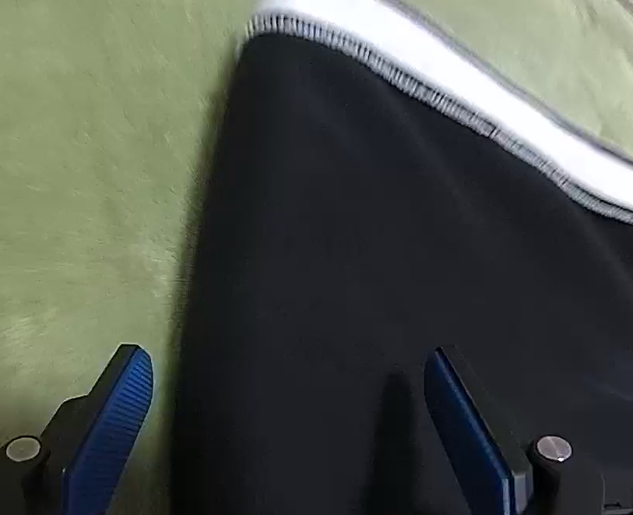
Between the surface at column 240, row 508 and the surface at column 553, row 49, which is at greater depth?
Comparing the surface at column 553, row 49 and the surface at column 240, row 508, the more distant object is the surface at column 553, row 49.
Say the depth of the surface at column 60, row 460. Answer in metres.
Seen from the camera, the surface at column 60, row 460 lies at a depth of 0.069 meters.
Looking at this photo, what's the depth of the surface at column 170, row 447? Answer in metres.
From where the picture was taken, the surface at column 170, row 447 is about 0.119 meters away.
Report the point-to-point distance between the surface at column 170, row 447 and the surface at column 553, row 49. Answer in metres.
Measured point to point, the surface at column 170, row 447 and the surface at column 553, row 49 are 0.445 meters apart.
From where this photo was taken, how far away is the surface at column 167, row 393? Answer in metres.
The z-distance from the camera to the surface at column 167, row 393 is 0.125 meters.
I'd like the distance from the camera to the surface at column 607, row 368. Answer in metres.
In camera coordinates, the surface at column 607, row 368 has a depth of 0.185 meters.
